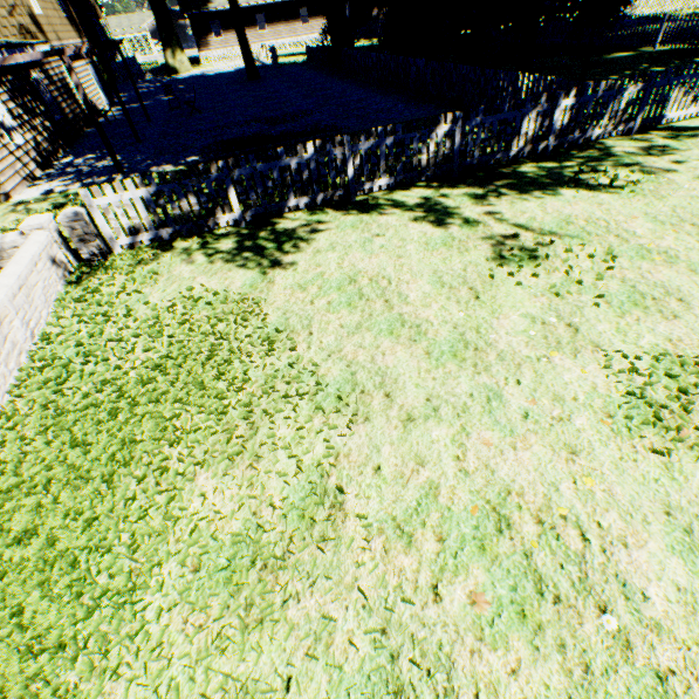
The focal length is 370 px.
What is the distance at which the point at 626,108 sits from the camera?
9.02 m

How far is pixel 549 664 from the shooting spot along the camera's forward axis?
7.85ft

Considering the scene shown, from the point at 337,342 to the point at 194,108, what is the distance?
20.3 metres

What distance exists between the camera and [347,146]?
299 inches

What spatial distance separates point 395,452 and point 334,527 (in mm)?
888

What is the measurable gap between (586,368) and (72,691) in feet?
17.0

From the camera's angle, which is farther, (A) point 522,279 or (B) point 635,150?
(B) point 635,150

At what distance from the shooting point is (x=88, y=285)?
671 cm

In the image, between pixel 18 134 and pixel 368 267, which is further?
pixel 18 134

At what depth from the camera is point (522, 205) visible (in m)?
7.24

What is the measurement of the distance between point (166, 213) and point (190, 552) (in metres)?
6.57

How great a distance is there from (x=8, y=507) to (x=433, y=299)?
529 centimetres

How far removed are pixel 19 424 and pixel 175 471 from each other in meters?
2.35

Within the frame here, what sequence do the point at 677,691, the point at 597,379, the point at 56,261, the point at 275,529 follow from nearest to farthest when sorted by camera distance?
the point at 677,691 → the point at 275,529 → the point at 597,379 → the point at 56,261

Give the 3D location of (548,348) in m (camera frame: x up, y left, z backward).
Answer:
(0.01, -2.35, -4.40)

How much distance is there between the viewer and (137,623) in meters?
2.83

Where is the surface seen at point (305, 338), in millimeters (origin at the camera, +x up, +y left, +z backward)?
(143, 595, -5040)

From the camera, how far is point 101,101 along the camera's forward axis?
74.8ft

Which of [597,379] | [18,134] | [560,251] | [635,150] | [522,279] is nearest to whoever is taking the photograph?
[597,379]

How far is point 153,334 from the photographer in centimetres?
550

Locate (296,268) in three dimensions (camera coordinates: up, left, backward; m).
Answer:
(1.39, 0.90, -6.44)

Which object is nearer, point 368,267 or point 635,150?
point 368,267

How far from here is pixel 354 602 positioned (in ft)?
8.91
